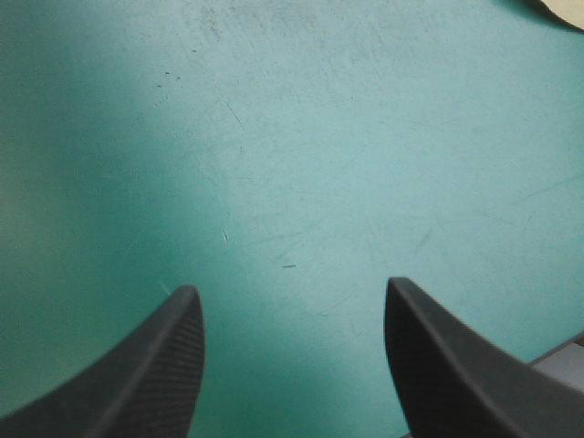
In this image, the depth of point (373,104) is roughly 36 centimeters.
The camera sees point (182,69) at a depth of 37 centimeters.
The image puts point (54,216) at a depth of 33 centimeters.
Of point (528,294) and point (36,83), the one farther from the camera is point (36,83).
The image puts point (377,161) at a depth of 35 centimeters.
The camera's distance to point (63,258) comes out to 32 centimeters.
